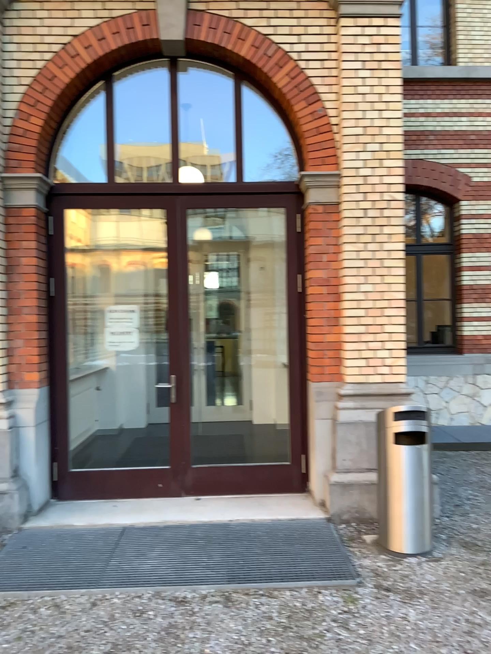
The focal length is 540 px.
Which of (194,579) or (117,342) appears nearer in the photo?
(194,579)

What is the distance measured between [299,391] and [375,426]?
2.64 ft

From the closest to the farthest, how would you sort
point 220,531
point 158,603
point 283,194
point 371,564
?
1. point 158,603
2. point 371,564
3. point 220,531
4. point 283,194

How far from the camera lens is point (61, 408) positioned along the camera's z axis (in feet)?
15.5

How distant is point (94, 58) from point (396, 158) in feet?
8.98

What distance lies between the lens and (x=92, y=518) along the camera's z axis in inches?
171

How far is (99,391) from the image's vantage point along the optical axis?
4965 mm

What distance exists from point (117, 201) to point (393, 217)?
243 cm

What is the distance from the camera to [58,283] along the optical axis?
470 centimetres

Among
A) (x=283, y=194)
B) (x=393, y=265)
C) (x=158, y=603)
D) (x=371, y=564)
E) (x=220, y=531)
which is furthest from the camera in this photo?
(x=283, y=194)

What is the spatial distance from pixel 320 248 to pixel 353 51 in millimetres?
1685

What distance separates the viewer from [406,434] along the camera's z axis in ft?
12.8

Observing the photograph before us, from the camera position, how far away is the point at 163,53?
472 cm

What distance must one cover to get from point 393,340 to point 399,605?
211 cm

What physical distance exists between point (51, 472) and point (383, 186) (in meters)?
3.78

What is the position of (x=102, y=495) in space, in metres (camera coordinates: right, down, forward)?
(-1.24, 1.54, 4.76)

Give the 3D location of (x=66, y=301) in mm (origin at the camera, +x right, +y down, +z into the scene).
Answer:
(-1548, -160, 4734)

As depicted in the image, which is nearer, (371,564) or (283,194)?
(371,564)

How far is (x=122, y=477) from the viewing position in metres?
4.90

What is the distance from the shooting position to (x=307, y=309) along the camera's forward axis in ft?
15.9

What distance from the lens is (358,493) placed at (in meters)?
4.40

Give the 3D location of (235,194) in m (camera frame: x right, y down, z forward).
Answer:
(-0.08, -1.14, 4.91)
